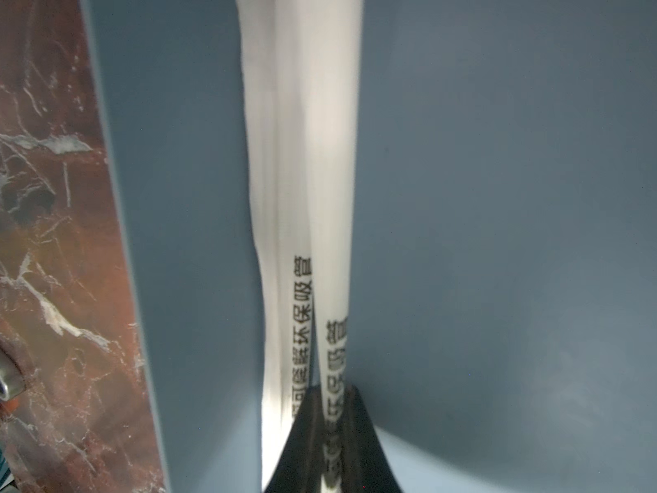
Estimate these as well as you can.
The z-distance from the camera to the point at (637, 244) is 60 millimetres.
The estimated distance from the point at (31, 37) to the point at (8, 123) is 53 millimetres.
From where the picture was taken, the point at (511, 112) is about 62 millimetres away.
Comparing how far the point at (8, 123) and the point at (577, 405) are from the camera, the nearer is the point at (577, 405).
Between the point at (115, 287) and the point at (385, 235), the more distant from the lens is the point at (115, 287).
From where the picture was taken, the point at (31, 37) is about 125 millimetres away.
